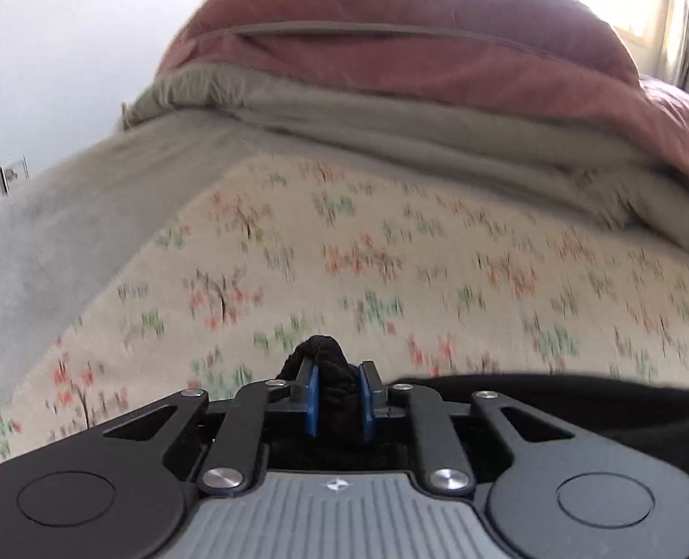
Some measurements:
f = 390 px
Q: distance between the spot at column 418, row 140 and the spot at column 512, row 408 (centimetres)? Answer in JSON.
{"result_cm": 41.0}
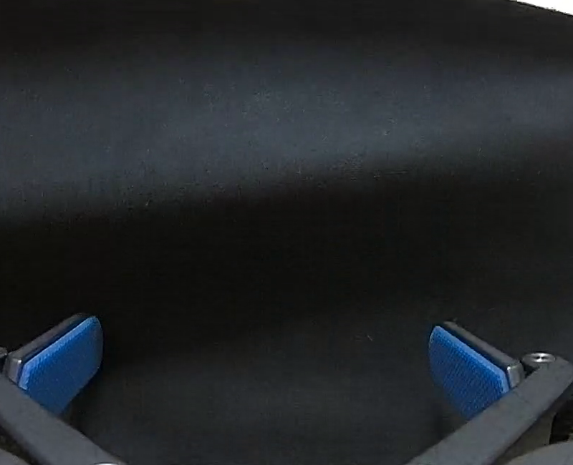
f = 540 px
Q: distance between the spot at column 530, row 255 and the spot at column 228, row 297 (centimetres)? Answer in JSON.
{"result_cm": 11.5}
